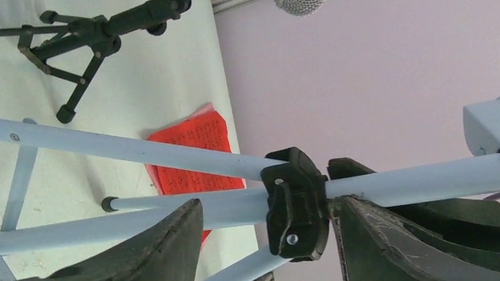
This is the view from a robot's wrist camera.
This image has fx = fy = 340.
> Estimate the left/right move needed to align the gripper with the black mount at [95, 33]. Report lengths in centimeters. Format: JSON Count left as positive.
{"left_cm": 17.0}
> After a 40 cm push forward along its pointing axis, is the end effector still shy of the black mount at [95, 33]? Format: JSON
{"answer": false}
